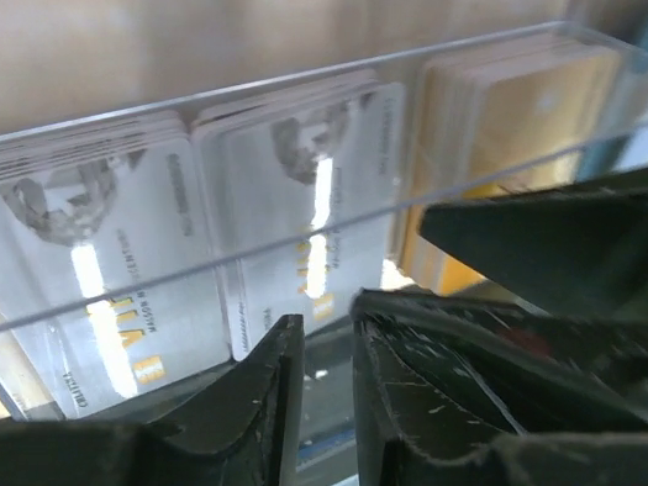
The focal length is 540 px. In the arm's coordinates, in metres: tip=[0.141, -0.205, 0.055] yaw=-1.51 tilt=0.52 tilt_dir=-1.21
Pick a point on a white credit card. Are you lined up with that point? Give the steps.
White credit card: pixel (87, 227)
Where the gripper would land: (281, 273)
Error right in the picture: about -0.049 m
Error up in the picture: about 0.037 m
Picture right, in the arm's axes = (cos(yaw), sin(yaw)) = (cos(-1.51), sin(-1.51)) = (0.061, -0.998)
Picture up, in the arm's axes = (-sin(yaw), cos(yaw)) = (0.998, 0.061)
Move = error right * picture right + error up * picture up = -0.049 * (0.061, -0.998) + 0.037 * (0.998, 0.061) = (0.034, 0.051) m
Goal = tip + move = (0.141, -0.205) + (0.034, 0.051) = (0.175, -0.154) m
Length of the move = sqrt(0.034^2 + 0.051^2) = 0.061 m
Lined up (within 0.02 m)? 0.061 >= 0.02, so no
